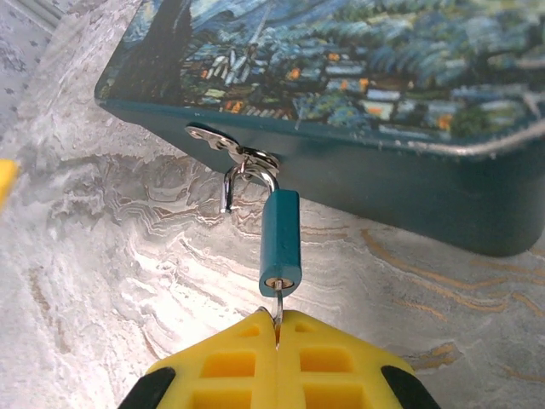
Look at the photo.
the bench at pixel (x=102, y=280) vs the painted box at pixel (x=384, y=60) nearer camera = painted box
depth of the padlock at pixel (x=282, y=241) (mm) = 88
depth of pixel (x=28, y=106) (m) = 0.53
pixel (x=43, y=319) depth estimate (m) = 0.26
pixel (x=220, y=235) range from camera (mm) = 179
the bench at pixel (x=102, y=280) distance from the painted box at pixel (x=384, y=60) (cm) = 23
